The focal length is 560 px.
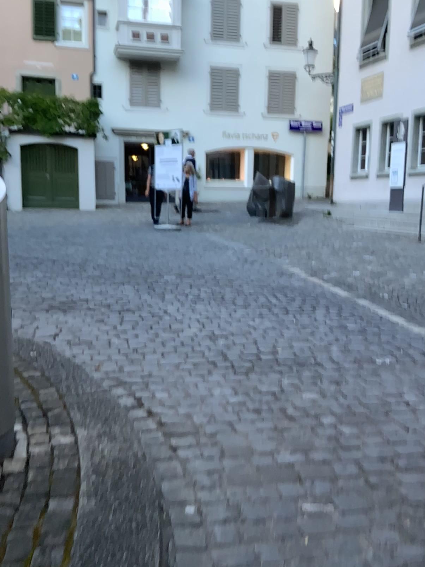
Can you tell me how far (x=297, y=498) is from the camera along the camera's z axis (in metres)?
2.32

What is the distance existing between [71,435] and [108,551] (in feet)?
2.72

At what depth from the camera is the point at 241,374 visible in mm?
3804

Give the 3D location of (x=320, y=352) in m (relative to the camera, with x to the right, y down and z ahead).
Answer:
(0.84, 0.54, 4.34)

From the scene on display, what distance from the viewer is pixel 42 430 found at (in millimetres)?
2531

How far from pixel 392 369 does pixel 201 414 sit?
169 centimetres

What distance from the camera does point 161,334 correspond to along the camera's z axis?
179 inches

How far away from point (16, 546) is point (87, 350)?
7.19 feet

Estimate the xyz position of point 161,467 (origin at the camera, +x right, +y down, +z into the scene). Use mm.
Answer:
(-221, 805, 2470)

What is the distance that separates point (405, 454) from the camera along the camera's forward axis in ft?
9.17

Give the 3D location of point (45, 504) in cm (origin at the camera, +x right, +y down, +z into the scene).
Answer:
(-59, 77, 198)

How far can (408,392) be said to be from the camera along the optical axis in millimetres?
3632

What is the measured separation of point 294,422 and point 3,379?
1586mm

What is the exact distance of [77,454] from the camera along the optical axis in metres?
2.35

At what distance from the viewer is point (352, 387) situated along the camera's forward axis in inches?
144

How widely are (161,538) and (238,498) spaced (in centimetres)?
49

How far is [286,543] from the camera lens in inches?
80.0
